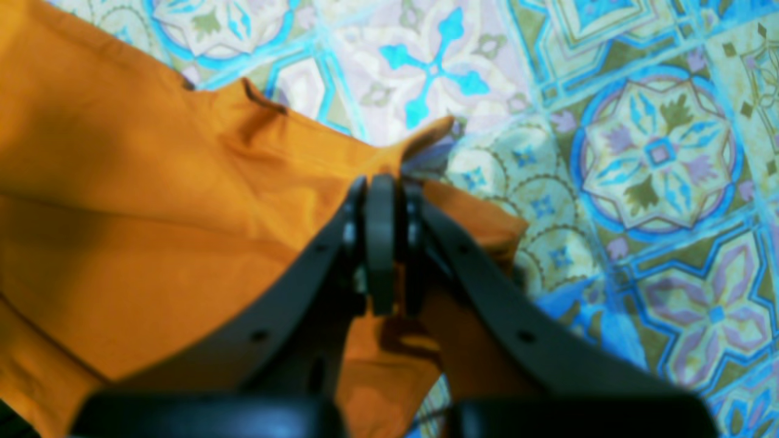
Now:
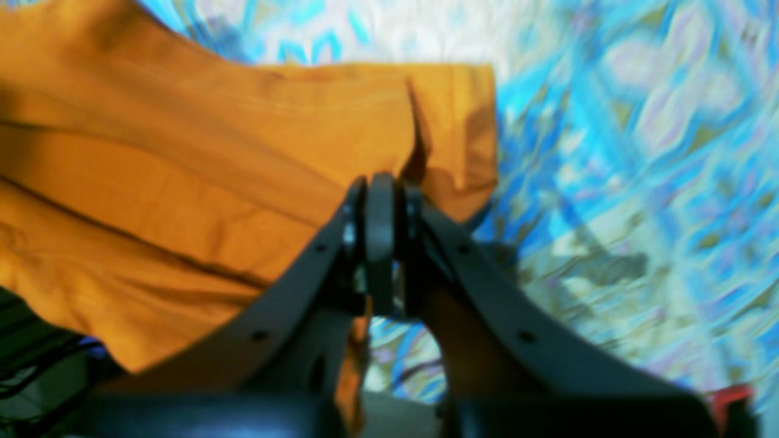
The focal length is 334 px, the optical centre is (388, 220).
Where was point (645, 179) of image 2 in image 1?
hidden
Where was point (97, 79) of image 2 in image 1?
[128, 261]
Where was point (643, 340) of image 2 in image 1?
out of view
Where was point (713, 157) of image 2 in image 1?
[737, 406]
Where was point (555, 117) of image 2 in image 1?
hidden
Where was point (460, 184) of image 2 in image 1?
hidden
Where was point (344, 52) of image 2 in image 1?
hidden
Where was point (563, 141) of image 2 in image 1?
hidden
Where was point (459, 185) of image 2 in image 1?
hidden
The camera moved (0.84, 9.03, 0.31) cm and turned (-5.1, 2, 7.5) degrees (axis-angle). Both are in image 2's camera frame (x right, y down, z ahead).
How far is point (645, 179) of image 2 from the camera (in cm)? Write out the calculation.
In image 1: hidden, so can't triangulate
Estimated depth ≈ 18.1 cm
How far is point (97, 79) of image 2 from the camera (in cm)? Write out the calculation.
In image 1: (128, 261)
Lens distortion: small
With the camera's turn undone = (128, 261) rotated by (5.1, -2, -7.5) degrees = (118, 267)
Parallax in y = 267 - 79 = 188 px
Pixels from centre = 267 - 220 = 47 px
Depth = (focal length · move down - pixels from centre · move ahead) / parallax = (334 · 9.03 - 47 · 0.31) / 188 = (3016.02 - 14.57) / 188 = 3001.45 / 188 = 16.0 cm
